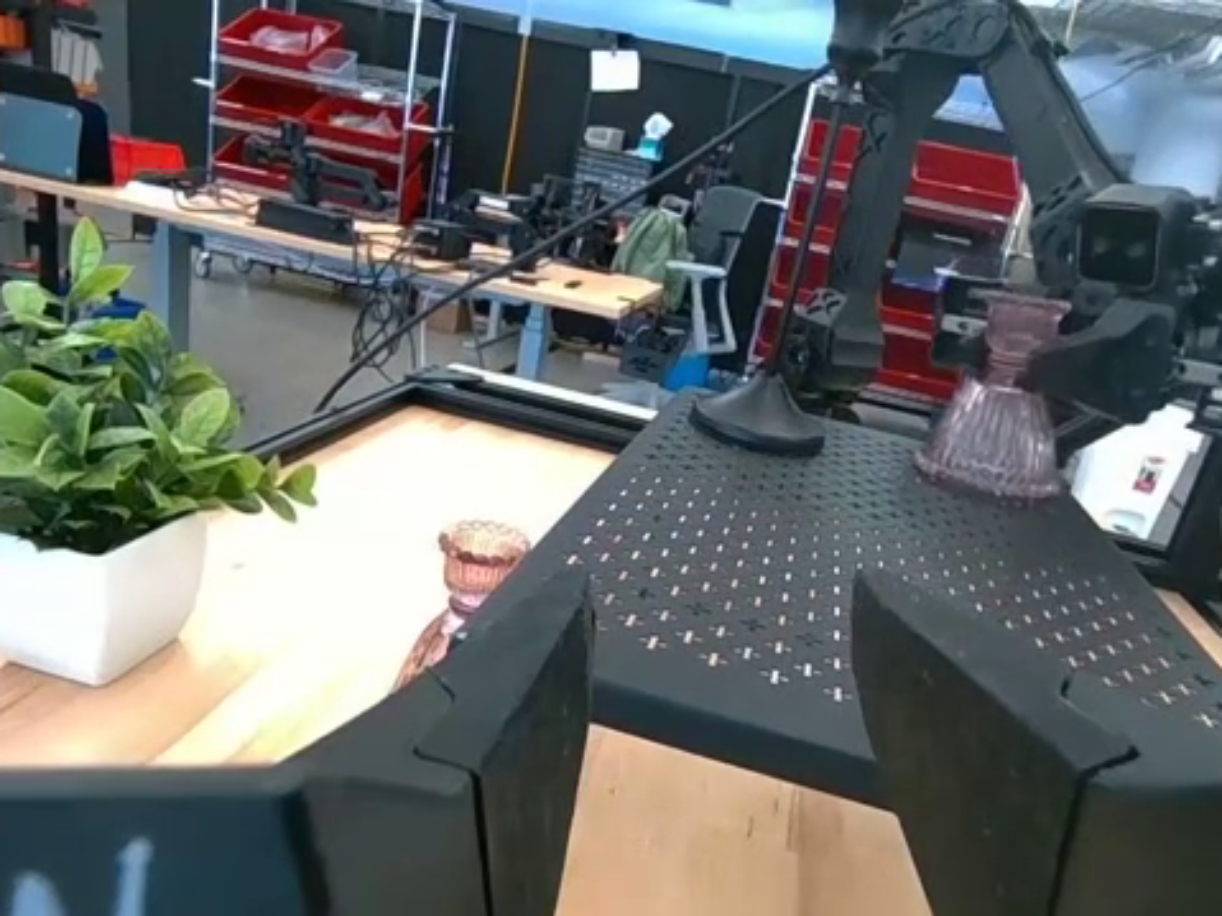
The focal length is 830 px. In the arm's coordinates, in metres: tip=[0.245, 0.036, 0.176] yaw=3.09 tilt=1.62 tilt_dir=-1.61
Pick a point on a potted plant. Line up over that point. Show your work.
Potted plant: pixel (59, 429)
Where the gripper would land: below the image
Offset right in the image: about -0.215 m
Offset up in the image: about 0.185 m
Image right, in the arm's axes = (cos(yaw), sin(yaw)) = (cos(3.09), sin(3.09)) = (-0.999, 0.052)
Image up, in the arm's axes = (-sin(yaw), cos(yaw)) = (-0.052, -0.999)
Move = offset right * image right + offset up * image up = -0.215 * (-0.999, 0.052) + 0.185 * (-0.052, -0.999) = (0.205, -0.196) m
Target = tip + move = (0.245, 0.036) + (0.205, -0.196) = (0.450, -0.160) m
Distance to move = sqrt(0.205^2 + (-0.196)^2) = 0.284 m
Lined up to begin with (within 0.02 m)? 0.284 >= 0.02, so no
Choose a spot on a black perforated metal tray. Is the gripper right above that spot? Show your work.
Black perforated metal tray: pixel (723, 537)
Where the gripper would land: below the image
Offset right in the image: about 0.025 m
Offset up in the image: about 0.169 m
Image right, in the arm's axes = (cos(yaw), sin(yaw)) = (cos(3.09), sin(3.09)) = (-0.999, 0.052)
Image up, in the arm's axes = (-sin(yaw), cos(yaw)) = (-0.052, -0.999)
Move = offset right * image right + offset up * image up = 0.025 * (-0.999, 0.052) + 0.169 * (-0.052, -0.999) = (-0.034, -0.168) m
Target = tip + move = (0.245, 0.036) + (-0.034, -0.168) = (0.211, -0.132) m
Distance to move = sqrt((-0.034)^2 + (-0.168)^2) = 0.171 m
Lined up (within 0.02 m)? 0.171 >= 0.02, so no
